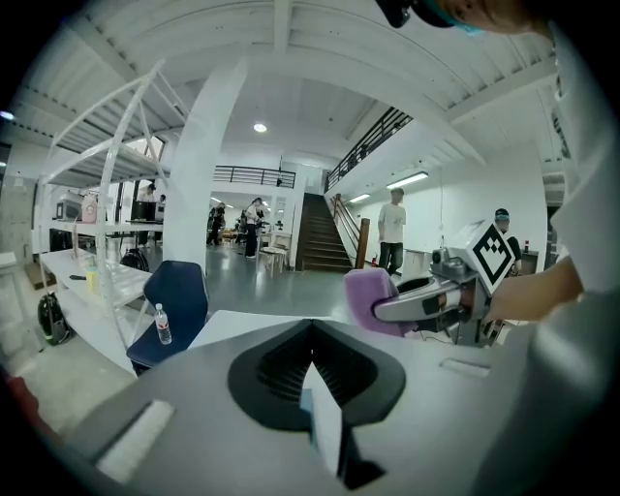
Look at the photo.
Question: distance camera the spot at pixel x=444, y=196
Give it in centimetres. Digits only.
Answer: 221.1

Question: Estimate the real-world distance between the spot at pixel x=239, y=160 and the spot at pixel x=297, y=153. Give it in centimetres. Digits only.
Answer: 236.4

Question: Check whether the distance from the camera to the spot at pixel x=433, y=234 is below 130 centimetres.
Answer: No.

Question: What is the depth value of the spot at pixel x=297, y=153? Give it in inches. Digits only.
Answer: 209.3

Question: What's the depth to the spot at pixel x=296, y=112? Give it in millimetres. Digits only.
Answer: 3772

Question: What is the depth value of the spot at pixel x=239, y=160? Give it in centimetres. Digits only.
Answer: 502.4

